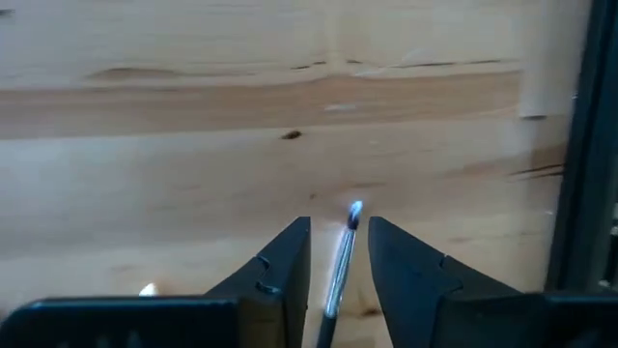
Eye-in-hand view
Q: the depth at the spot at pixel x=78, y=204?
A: 11.2 centimetres
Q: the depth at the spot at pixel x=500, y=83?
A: 12.7 centimetres
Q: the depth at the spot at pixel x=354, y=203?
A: 12.9 centimetres
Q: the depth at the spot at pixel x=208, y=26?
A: 10.5 centimetres
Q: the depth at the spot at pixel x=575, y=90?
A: 13.2 centimetres
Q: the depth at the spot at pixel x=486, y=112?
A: 12.9 centimetres
